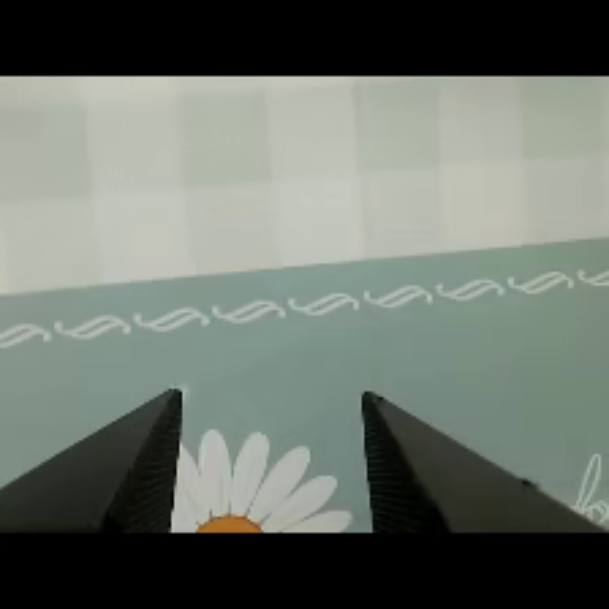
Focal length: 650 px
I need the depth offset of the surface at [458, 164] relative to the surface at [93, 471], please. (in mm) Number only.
210
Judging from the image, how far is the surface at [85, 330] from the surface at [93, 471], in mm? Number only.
212
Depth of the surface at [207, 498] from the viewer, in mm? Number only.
298
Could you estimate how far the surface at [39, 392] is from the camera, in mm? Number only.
287
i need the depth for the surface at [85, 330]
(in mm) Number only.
286
